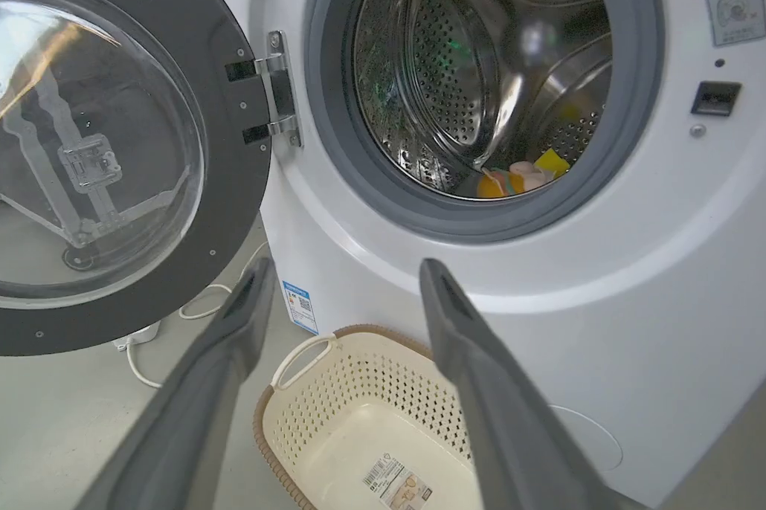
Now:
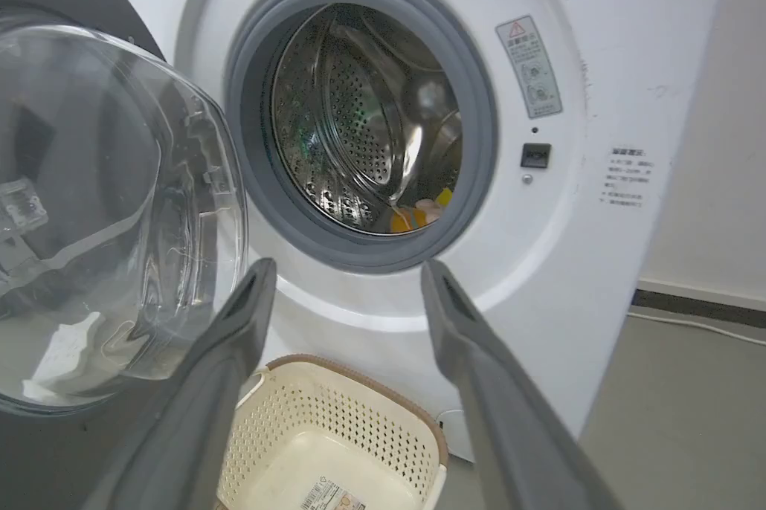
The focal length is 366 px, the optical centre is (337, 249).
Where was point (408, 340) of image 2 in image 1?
[500, 321]
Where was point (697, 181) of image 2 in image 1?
out of view
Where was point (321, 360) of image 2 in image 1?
[392, 333]
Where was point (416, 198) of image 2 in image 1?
[508, 161]
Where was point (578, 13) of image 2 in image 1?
out of view
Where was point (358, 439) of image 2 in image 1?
[427, 419]
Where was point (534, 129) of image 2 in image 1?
[719, 62]
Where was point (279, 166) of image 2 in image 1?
[359, 118]
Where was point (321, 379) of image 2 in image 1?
[391, 353]
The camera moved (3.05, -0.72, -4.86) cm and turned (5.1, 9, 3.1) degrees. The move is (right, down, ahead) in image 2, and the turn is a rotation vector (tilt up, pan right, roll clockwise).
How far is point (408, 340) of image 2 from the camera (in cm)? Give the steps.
Match in image 1: (500, 321)
Lens distortion: small
With the camera's turn undone = (500, 321) rotated by (-5.1, -9, -3.1) degrees = (442, 343)
Shift in x = 442 - 408 = 34 px
Pixels from centre = 442 - 337 = 105 px
Depth = (focal length * move right - pixels from centre * move ahead) / shift = (366 * 3.05 - 105 * (-4.86)) / 34 = (1116.3 - (-510.3)) / 34 = 1626.6 / 34 = 47.8 cm
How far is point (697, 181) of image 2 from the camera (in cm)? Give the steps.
Match in image 1: out of view, so can't triangulate
Depth by eye ~ 66.2 cm
